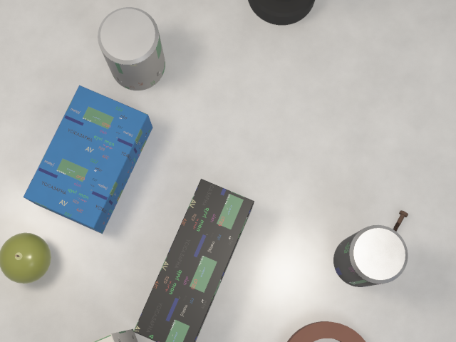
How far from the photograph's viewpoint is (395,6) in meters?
0.97

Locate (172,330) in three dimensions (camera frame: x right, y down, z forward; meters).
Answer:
(-0.065, 0.185, 0.813)

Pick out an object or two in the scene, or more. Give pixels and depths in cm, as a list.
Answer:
- can [370, 256]: 78.1 cm

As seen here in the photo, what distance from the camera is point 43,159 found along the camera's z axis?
85.7 cm

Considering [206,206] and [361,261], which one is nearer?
[361,261]

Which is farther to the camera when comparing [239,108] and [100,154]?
[239,108]

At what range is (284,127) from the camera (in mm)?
935

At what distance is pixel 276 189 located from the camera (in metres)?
0.92

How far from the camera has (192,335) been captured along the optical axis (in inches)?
31.96

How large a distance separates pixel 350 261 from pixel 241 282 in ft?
0.55

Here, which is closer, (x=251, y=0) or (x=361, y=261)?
(x=361, y=261)

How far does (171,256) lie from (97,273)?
0.12 metres

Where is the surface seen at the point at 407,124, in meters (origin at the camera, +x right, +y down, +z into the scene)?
(0.242, -0.063, 0.938)

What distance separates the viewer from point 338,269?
875 millimetres

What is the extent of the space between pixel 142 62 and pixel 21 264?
284mm

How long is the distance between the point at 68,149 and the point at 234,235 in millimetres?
230

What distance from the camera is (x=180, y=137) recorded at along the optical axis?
93.1 centimetres

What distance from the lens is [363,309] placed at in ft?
2.92
